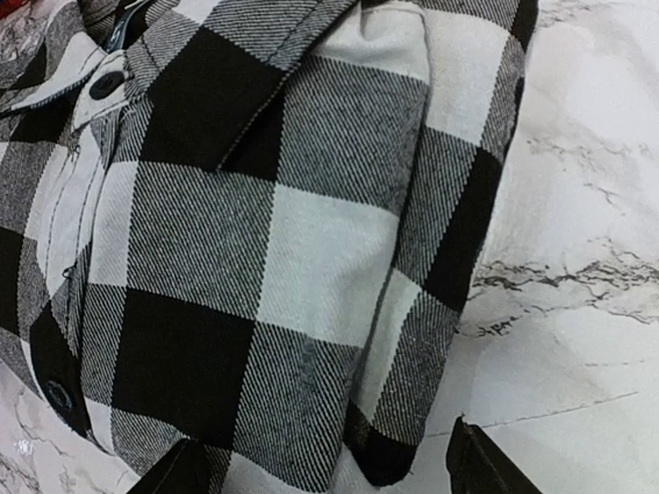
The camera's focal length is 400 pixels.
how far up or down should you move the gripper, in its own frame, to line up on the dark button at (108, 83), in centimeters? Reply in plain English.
The TCP, moving up or down in gripper coordinates to center on the dark button at (108, 83), needs to go 9.0 centimeters up.
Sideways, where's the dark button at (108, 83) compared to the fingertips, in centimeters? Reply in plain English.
The off-center distance of the dark button at (108, 83) from the gripper centerline is 6.6 centimeters to the left.
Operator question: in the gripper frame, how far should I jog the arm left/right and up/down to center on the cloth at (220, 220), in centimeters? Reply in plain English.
The sideways and vertical offset from the gripper's axis to the cloth at (220, 220) is 2.5 centimeters to the left and 5.3 centimeters up.
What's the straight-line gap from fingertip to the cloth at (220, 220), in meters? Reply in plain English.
Right now, the cloth at (220, 220) is 0.066 meters from the gripper tips.
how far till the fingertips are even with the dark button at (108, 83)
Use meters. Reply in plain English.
Along where the gripper points, the separation between its tips and the dark button at (108, 83) is 0.060 meters.
